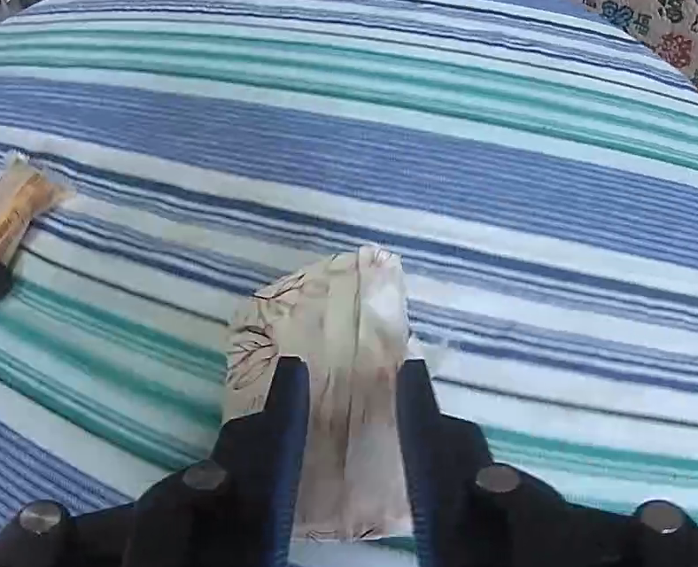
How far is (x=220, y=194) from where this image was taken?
244 millimetres

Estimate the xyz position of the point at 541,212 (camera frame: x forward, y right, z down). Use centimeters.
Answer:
(23.1, 8.6, -3.1)

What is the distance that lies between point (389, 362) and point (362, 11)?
275 millimetres

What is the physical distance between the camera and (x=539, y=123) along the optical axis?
0.863ft

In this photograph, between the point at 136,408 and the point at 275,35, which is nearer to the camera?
the point at 136,408

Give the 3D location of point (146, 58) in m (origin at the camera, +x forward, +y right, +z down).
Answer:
(0.314, -0.133, -0.144)

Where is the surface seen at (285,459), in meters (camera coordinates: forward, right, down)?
(0.090, -0.011, 0.030)

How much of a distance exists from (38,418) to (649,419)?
0.766 ft

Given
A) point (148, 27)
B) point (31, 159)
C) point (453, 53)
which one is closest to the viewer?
point (31, 159)

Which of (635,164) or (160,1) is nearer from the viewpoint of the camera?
(635,164)

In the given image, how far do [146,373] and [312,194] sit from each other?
4.20 inches

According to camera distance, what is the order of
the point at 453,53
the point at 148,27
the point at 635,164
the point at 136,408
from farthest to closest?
the point at 148,27 → the point at 453,53 → the point at 635,164 → the point at 136,408

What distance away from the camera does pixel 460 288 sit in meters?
0.21

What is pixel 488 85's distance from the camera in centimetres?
28.2

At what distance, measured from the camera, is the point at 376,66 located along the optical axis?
294mm

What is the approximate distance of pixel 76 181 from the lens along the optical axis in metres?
0.26

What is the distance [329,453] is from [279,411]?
4.3cm

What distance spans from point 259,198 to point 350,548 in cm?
15.4

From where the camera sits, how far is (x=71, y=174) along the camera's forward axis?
0.26 metres

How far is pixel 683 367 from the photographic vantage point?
0.18 m

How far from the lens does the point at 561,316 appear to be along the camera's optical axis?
203 mm

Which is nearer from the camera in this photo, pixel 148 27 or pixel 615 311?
pixel 615 311

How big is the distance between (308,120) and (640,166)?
175 millimetres
